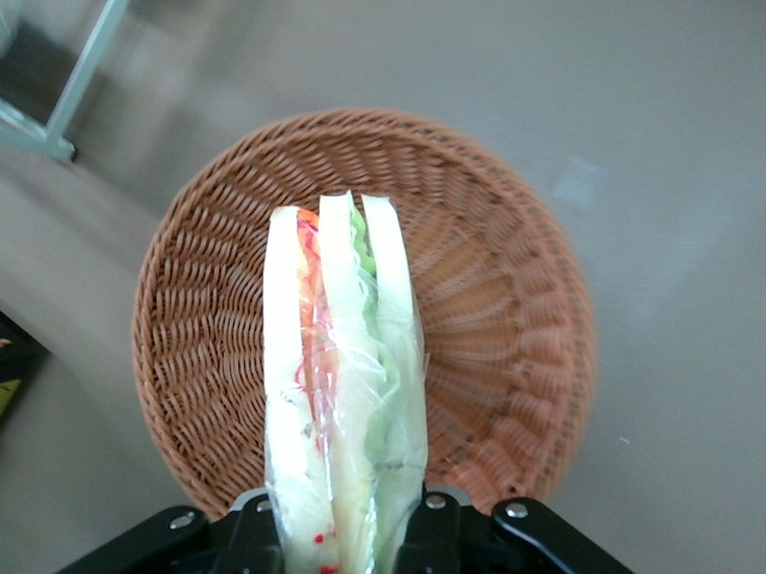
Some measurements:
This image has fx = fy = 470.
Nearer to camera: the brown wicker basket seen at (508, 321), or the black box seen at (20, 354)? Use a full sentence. The nearer to the camera, of the brown wicker basket seen at (508, 321) and the black box seen at (20, 354), is the brown wicker basket.
